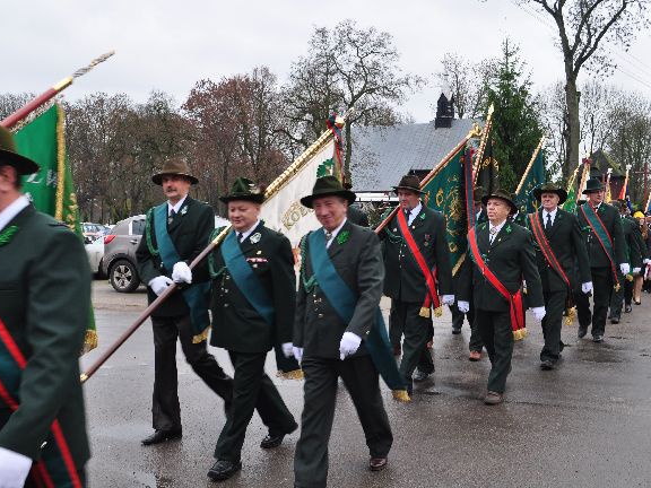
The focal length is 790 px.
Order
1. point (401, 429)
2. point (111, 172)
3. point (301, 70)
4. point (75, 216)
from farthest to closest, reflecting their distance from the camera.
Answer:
point (111, 172) → point (301, 70) → point (401, 429) → point (75, 216)

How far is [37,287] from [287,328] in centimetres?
279

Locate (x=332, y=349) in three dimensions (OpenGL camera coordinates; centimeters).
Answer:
(4, -64, -474)

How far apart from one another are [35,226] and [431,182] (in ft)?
21.7

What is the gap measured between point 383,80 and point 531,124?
15790 mm

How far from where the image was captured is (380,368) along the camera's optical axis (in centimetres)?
498

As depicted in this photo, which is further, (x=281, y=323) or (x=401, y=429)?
(x=401, y=429)

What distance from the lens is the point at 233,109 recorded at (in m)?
38.9

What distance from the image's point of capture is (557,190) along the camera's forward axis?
29.9 ft

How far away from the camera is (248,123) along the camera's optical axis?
38.4 metres

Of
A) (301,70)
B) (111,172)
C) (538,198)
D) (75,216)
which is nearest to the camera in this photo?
(75,216)

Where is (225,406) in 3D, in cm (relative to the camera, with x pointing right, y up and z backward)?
(-74, -120, -583)

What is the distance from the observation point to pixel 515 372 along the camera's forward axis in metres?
8.60

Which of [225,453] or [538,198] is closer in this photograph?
[225,453]

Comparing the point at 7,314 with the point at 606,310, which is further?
the point at 606,310

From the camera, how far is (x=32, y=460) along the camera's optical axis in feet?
7.84

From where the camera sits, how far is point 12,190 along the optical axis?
8.74 feet

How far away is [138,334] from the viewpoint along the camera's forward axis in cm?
1119

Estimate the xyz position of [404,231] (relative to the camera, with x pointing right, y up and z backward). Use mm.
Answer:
(762, 126, -7650)

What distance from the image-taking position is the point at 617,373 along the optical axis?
8.60 meters

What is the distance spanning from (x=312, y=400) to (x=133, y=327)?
4.42ft

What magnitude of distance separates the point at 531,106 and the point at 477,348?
1710cm

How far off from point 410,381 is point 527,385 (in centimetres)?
129
